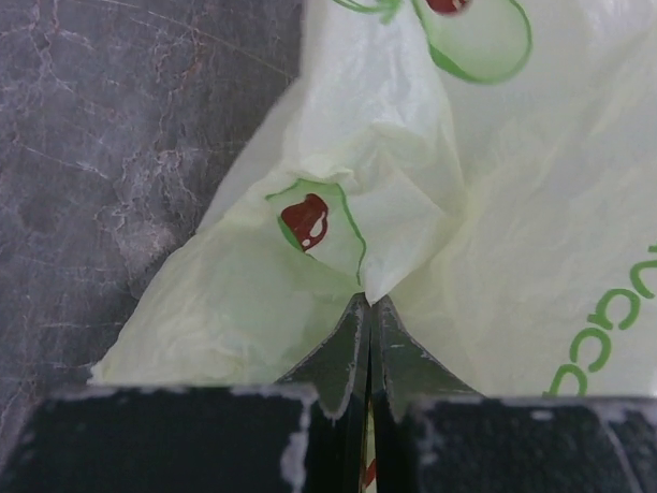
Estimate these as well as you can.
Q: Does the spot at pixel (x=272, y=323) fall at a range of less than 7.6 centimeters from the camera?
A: Nope
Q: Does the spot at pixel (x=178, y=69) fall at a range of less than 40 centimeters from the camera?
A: Yep
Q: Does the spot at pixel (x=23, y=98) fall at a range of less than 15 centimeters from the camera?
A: Nope
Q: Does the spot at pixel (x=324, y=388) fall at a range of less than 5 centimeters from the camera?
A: Nope
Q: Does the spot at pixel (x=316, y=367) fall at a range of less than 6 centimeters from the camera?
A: Nope
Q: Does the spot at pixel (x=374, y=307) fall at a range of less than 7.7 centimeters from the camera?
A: Nope
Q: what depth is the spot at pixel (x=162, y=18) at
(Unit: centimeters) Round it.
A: 22 centimeters
